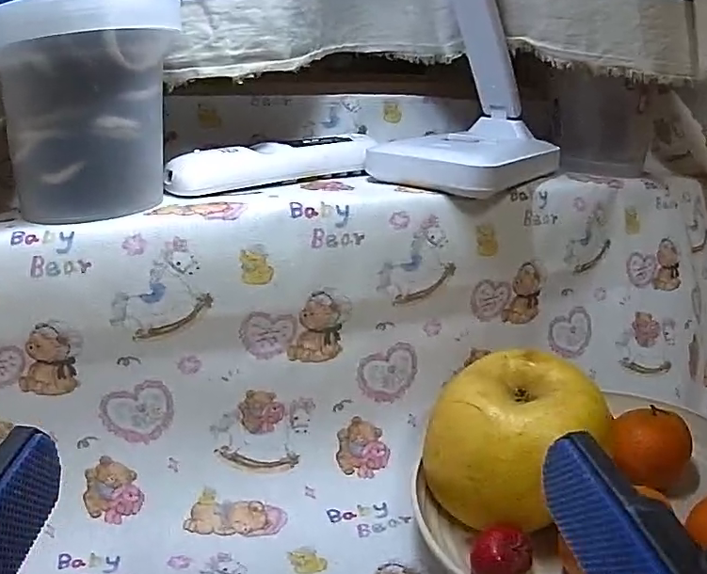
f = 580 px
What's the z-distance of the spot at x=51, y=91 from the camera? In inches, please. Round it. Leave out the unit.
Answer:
9
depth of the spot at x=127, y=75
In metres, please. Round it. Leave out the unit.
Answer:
0.24
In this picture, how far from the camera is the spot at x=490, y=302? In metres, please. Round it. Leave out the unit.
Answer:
0.33
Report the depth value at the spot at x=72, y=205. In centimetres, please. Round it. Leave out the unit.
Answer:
24
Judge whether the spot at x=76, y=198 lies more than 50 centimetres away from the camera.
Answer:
No
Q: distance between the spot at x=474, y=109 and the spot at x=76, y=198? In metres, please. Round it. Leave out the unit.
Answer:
0.31
